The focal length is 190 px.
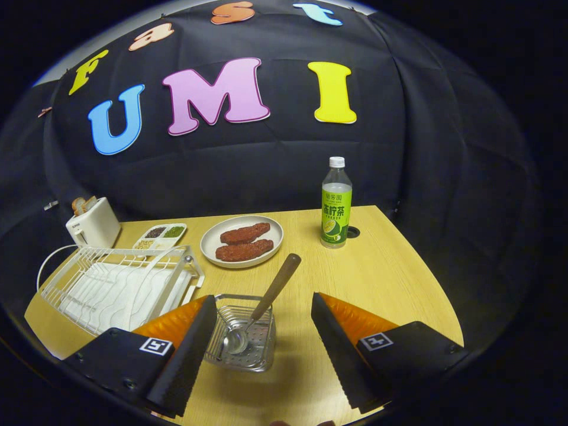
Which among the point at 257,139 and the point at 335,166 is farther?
the point at 257,139

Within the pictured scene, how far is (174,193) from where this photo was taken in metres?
0.632

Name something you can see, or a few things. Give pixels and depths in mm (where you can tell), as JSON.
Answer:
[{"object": "white wire dish rack", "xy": [120, 287]}, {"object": "green-labelled drink bottle", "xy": [336, 204], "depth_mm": 371}, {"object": "white toaster", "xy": [93, 222]}, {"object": "white cord", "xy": [39, 274]}, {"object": "small wire basket", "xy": [260, 354]}, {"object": "white plate", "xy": [212, 240], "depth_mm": 461}]

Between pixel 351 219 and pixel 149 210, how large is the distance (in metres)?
0.746

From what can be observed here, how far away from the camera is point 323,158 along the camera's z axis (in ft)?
2.082

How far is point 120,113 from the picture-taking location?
1.415 feet

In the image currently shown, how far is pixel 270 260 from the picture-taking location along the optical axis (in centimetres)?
39.7

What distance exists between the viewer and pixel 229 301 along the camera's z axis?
0.286 meters

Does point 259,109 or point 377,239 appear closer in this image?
point 377,239

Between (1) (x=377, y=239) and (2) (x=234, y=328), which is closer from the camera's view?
(2) (x=234, y=328)

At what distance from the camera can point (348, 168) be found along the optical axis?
2.181ft

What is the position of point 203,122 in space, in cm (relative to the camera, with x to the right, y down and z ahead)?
(-25.1, -34.5, 52.9)

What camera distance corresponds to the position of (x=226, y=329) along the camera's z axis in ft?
0.688

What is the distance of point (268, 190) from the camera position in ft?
2.187

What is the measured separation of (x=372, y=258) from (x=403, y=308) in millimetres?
150

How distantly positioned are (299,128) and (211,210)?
17.89 inches

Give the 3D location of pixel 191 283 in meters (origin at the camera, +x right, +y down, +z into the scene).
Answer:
(-0.181, 0.160, 0.331)

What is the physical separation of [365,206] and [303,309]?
45.6 centimetres
